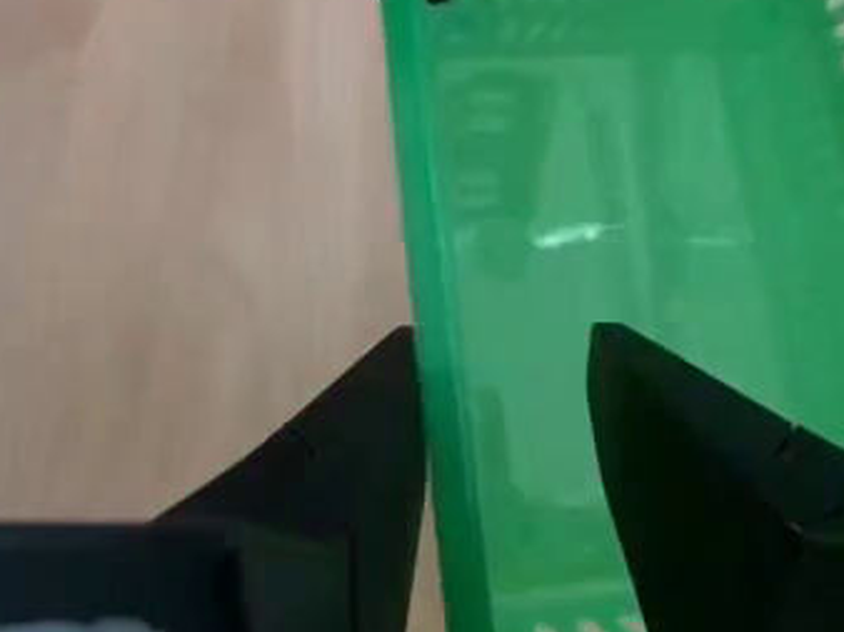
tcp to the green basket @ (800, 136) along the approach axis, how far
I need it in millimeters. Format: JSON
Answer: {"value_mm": 97}
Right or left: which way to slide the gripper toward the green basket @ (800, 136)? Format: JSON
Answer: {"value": "right"}
